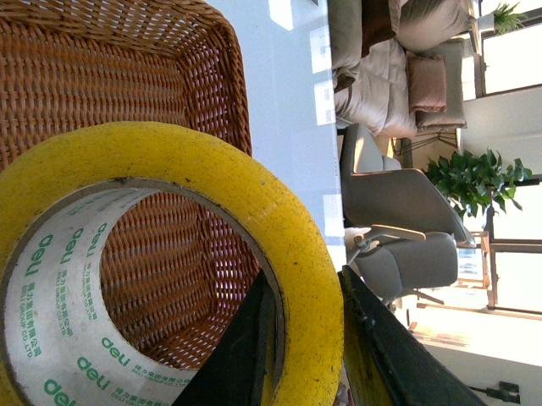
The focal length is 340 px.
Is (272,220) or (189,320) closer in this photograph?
(272,220)

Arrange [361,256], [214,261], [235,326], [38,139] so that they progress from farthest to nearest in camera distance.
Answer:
[361,256]
[214,261]
[38,139]
[235,326]

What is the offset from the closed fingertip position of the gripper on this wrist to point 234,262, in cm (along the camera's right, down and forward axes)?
(-4.7, 3.7, 25.5)

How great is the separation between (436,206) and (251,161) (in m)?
1.424

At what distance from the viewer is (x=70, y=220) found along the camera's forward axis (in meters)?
0.097

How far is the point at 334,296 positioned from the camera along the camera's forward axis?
83mm

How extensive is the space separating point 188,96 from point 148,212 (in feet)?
0.424

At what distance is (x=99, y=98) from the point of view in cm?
27.4

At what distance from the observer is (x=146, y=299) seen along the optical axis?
0.305 meters

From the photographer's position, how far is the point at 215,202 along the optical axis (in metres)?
0.082

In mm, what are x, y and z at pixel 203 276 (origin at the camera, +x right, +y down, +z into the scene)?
(-71, 74, 363)

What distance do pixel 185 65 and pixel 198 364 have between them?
0.291 metres

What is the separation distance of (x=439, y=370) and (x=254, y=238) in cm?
4.6

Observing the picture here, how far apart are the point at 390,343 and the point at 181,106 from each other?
327 millimetres

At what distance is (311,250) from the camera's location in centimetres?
8.2

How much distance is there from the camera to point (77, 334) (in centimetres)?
11.5

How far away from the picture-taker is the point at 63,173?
0.269ft

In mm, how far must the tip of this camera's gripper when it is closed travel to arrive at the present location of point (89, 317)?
79

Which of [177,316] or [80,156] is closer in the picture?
[80,156]

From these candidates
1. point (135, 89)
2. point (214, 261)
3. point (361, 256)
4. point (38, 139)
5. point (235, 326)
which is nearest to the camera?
point (235, 326)

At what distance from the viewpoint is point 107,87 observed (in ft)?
0.920

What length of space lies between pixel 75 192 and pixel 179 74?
29.5cm

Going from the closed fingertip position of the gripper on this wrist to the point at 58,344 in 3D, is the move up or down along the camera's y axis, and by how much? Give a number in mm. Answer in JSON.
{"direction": "down", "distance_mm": 22}

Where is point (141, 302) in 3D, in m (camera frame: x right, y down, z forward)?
(-0.114, 0.085, 0.299)

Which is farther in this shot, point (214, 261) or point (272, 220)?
point (214, 261)

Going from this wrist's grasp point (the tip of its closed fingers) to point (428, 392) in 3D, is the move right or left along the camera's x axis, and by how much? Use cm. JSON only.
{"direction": "right", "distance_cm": 1.8}

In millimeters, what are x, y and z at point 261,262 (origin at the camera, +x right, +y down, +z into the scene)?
(-2, 14, 83)
